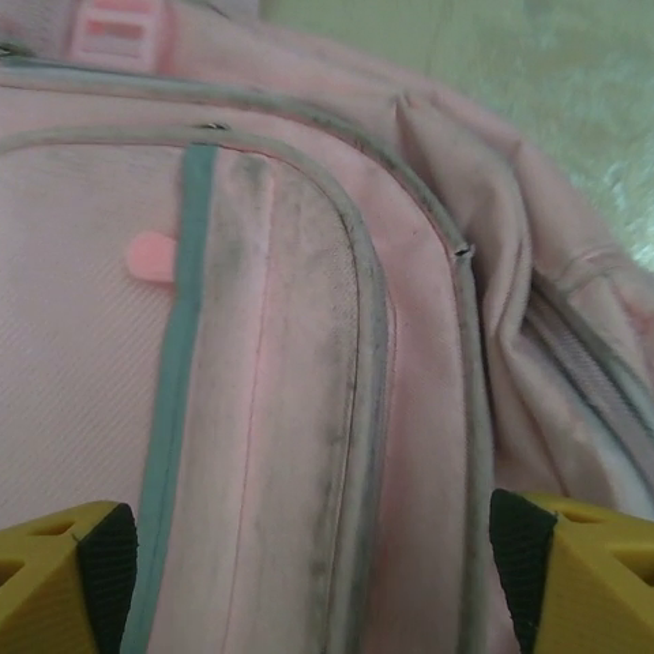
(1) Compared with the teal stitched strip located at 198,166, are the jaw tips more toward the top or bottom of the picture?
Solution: bottom
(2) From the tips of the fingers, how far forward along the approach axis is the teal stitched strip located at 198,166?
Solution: around 0.080 meters
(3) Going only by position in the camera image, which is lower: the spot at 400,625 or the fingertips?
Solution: the spot at 400,625
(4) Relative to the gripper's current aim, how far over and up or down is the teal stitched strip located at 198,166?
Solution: left by 0.031 meters; up by 0.047 meters
